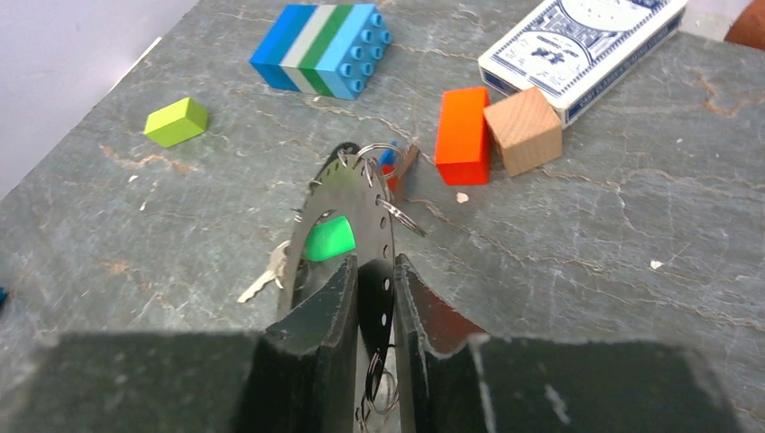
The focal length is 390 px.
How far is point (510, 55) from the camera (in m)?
0.231
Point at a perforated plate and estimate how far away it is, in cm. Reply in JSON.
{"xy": [354, 193], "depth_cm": 15.8}
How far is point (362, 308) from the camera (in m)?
0.130
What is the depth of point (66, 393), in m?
0.031
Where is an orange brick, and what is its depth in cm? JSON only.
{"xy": [462, 135], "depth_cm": 21.3}
